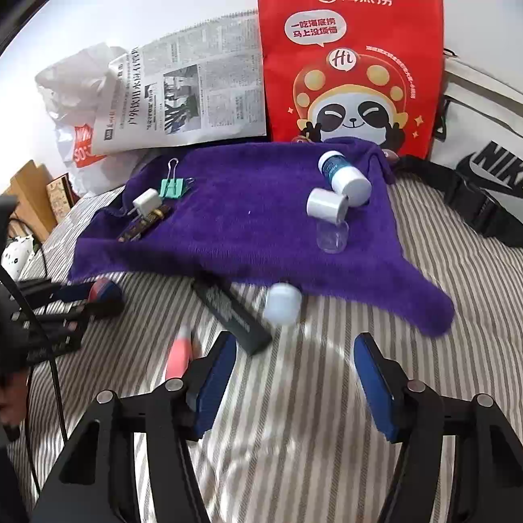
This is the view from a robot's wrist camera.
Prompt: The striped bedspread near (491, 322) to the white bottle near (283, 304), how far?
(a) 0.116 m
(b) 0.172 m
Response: b

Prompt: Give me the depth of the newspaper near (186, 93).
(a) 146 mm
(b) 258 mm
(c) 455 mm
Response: b

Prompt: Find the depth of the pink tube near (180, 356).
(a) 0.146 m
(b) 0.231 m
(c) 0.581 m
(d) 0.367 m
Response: a

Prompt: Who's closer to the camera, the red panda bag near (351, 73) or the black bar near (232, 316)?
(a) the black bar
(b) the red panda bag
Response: a

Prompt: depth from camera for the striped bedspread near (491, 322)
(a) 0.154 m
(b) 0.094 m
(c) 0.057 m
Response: a

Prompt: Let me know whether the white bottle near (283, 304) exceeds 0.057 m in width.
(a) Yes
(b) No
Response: b

